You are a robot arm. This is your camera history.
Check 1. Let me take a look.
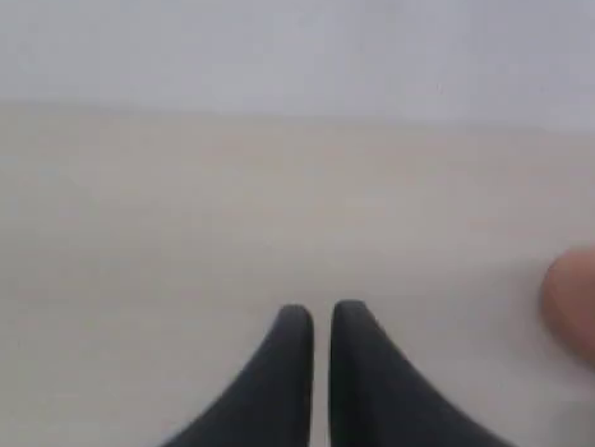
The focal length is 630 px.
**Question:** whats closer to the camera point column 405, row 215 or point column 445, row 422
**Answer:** Point column 445, row 422, it seems.

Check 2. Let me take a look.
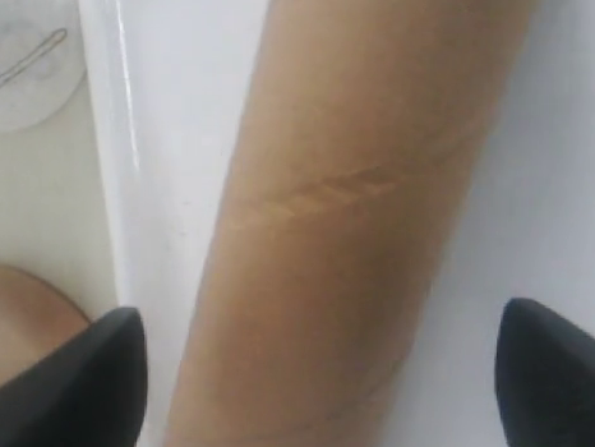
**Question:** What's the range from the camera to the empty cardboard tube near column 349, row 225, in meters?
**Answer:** I'd say 0.112 m.

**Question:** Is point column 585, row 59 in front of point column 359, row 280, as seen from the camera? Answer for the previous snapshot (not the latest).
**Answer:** no

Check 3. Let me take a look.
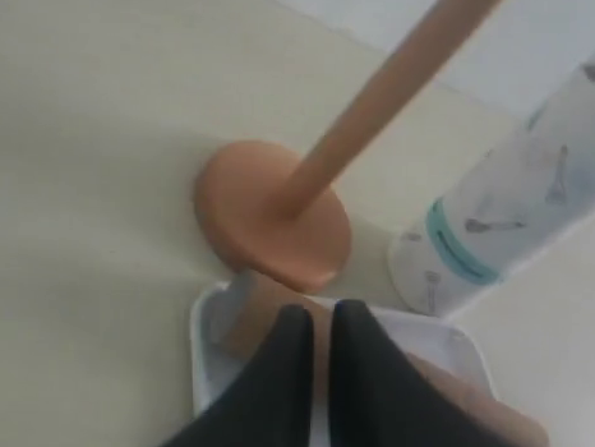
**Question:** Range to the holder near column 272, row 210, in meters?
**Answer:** Roughly 0.442 m.

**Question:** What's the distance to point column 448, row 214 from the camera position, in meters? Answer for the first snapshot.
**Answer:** It's roughly 0.505 m from the lens.

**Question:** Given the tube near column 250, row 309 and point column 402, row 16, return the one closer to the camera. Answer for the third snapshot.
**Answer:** The tube near column 250, row 309 sits closer.

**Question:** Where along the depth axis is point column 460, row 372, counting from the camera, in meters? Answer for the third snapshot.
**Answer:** Looks like 0.499 m.

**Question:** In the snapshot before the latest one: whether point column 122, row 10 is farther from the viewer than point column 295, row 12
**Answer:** yes

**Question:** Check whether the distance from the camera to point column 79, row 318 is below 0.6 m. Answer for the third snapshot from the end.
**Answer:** yes

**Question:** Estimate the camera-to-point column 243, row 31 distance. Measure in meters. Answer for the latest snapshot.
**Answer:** Roughly 0.583 m.

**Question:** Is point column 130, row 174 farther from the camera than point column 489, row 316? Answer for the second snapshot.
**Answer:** yes

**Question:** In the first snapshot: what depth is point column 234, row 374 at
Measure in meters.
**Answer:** Maybe 0.358 m.

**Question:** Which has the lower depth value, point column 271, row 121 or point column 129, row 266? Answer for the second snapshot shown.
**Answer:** The closer one is point column 271, row 121.

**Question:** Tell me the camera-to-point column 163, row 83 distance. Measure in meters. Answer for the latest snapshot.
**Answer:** I'd say 0.485 m.

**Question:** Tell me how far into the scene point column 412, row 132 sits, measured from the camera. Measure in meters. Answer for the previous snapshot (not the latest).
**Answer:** 0.108 m from the camera.

